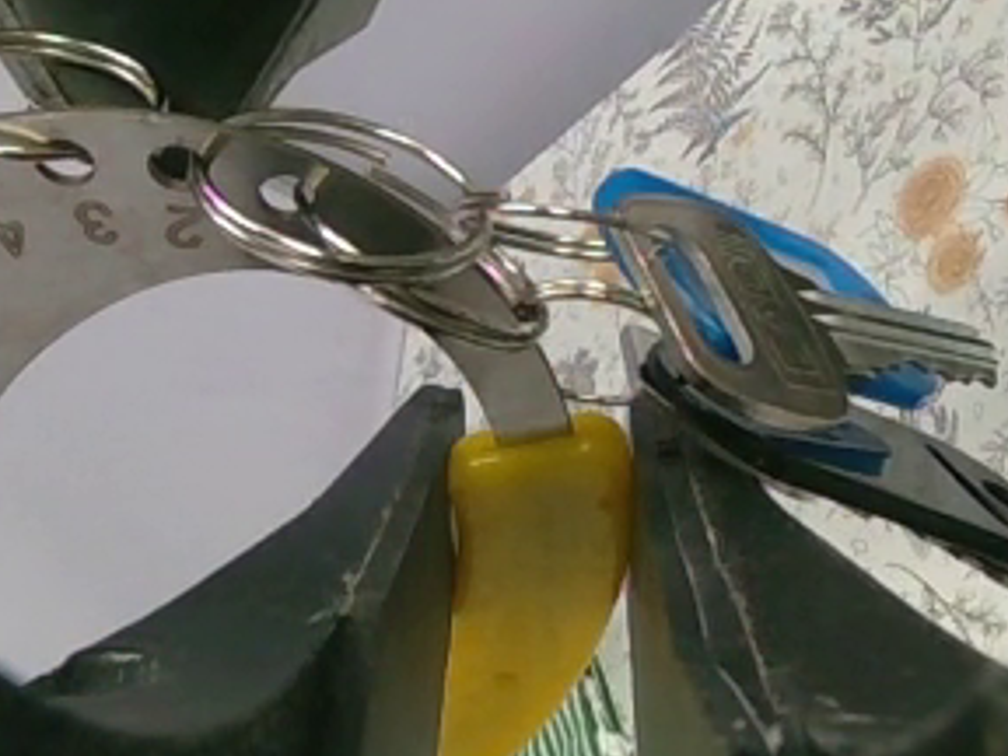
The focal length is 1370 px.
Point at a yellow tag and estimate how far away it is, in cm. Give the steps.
Pixel: (544, 505)
Edge pixels: (457, 606), (611, 613)
Size in pixels = √((611 − 457)² + (613 − 606)²) = 154 px
Real size ≈ 1.5 cm
Depth = focal length × real size ÷ size in pixels = 1370 × 1.5 ÷ 154 = 13.3 cm
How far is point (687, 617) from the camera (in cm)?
9.0
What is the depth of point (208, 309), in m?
0.937
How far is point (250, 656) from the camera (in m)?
0.077
